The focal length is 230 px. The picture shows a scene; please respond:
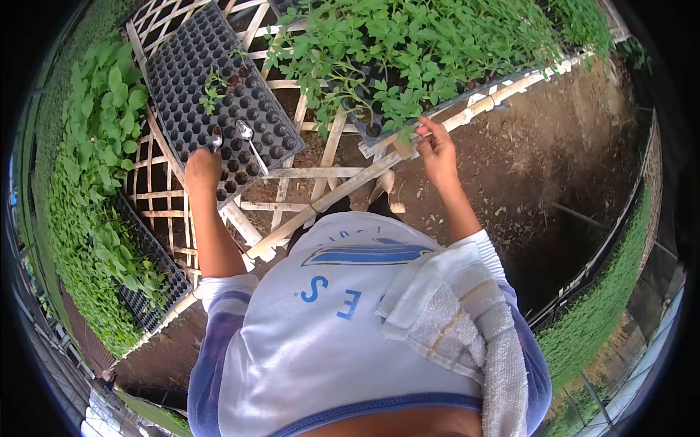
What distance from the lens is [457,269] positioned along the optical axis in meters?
0.188

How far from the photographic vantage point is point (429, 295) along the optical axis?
0.533 feet

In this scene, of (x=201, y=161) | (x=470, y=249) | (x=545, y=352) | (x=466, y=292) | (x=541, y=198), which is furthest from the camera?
(x=541, y=198)

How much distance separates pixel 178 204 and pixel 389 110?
69.2 centimetres

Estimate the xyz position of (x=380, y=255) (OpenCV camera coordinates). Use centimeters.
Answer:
(2.8, 3.7, 21.5)

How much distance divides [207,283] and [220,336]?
14.4 centimetres

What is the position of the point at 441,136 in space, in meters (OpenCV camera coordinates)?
(0.162, -0.146, 0.364)

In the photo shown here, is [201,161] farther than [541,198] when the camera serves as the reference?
No

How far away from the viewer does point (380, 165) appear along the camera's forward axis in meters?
0.523

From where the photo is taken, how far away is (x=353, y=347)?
153 millimetres

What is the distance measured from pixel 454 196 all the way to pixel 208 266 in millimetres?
457

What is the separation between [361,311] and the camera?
17.1 centimetres

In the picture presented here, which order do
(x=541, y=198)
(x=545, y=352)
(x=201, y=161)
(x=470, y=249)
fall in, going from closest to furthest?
1. (x=470, y=249)
2. (x=201, y=161)
3. (x=545, y=352)
4. (x=541, y=198)

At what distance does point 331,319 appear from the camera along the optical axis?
16.4cm

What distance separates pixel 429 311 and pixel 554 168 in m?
2.364

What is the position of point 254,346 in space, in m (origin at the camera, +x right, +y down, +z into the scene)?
(-0.081, 0.108, 0.151)

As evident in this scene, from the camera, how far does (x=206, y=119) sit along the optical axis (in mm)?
445

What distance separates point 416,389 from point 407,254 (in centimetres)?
12.8

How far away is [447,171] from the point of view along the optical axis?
0.367 meters

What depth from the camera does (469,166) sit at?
142.9 centimetres

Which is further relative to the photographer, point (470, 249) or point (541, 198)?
point (541, 198)

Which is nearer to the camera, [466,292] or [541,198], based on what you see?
[466,292]

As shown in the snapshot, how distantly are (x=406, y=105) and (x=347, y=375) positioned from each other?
1.198 ft
